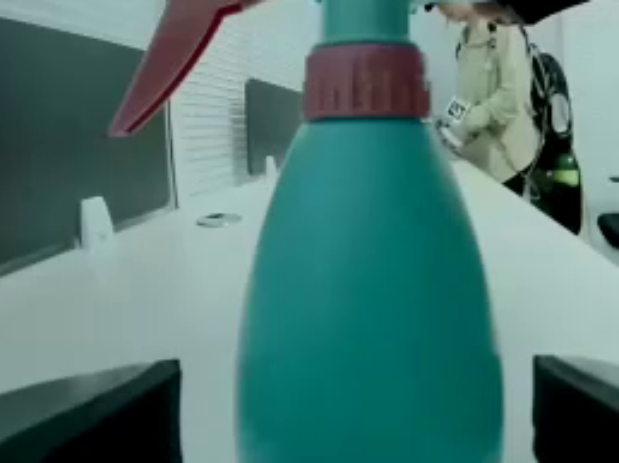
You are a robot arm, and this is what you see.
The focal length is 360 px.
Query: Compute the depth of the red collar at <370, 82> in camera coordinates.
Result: 89 millimeters.
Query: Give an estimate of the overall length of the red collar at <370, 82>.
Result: 31 millimeters.
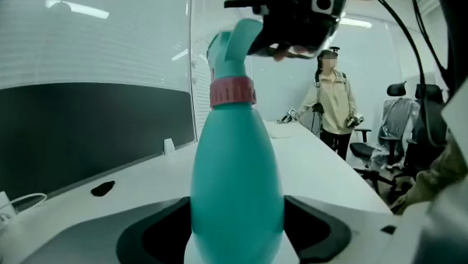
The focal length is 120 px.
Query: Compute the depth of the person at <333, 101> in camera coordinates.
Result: 1067 millimeters.
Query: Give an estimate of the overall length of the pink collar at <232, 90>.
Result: 26 millimeters.
